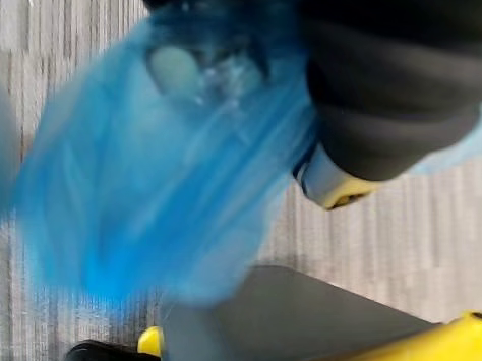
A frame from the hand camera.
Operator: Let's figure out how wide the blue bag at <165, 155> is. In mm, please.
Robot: 83 mm
